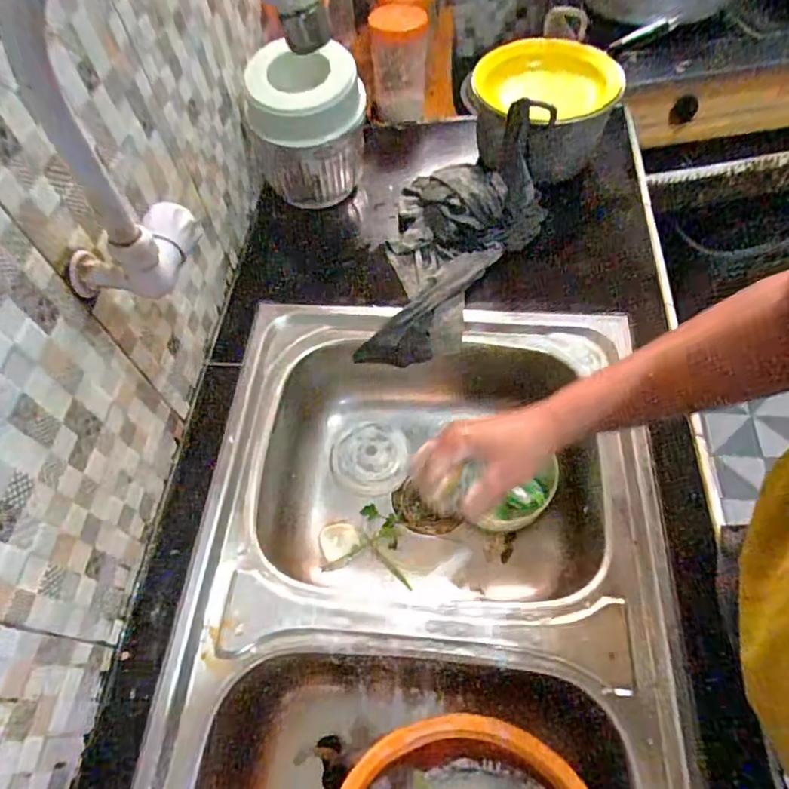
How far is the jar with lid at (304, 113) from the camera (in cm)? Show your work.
Opposite edges: (330, 39), (329, 207)
Physical size ≈ 24.6 cm
Size in the image = √((330 - 329)² + (207 - 39)²) = 168 px
Focal length ≈ 540 px
Distance from the camera = focal length × physical size / size in the image = 540 × 24.6 / 168 = 79.1 cm
